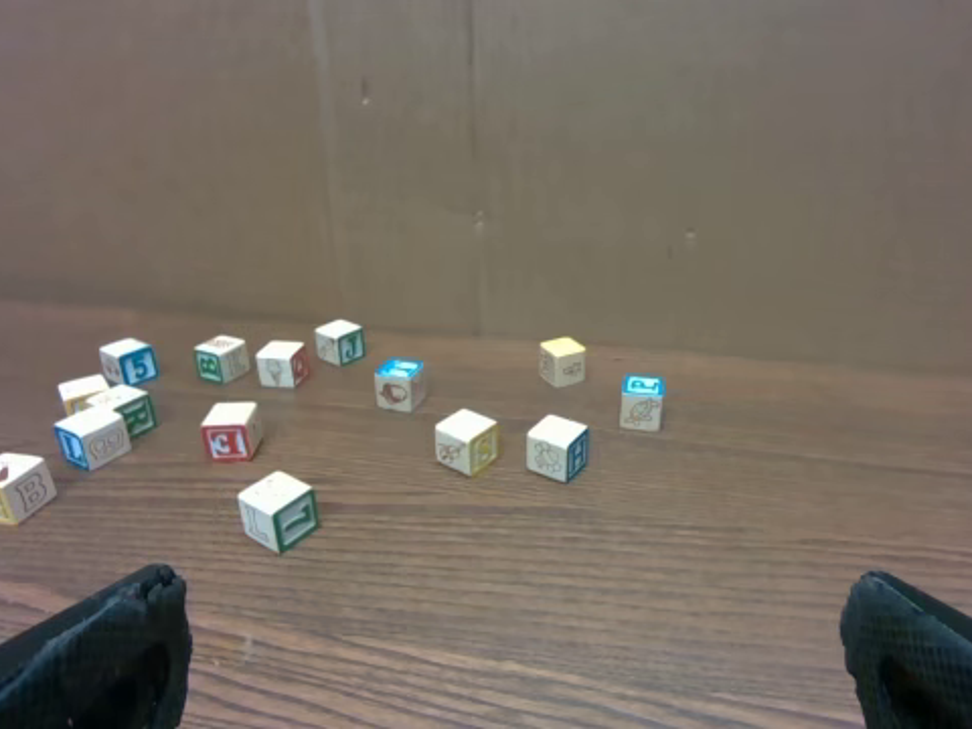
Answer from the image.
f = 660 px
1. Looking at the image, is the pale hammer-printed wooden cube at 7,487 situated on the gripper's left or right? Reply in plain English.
I'm going with left.
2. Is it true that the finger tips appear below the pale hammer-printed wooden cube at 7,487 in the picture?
Yes.
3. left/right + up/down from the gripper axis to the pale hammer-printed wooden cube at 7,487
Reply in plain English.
Go 30.8 centimetres to the left and 15.3 centimetres down.
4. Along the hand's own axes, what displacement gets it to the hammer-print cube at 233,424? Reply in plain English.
In the gripper's frame, the offset from the fingertips to the hammer-print cube at 233,424 is 20.3 centimetres to the left, 15.1 centimetres down and 31.2 centimetres forward.
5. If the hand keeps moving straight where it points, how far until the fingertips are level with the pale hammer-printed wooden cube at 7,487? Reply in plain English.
That'd be 24.2 centimetres.
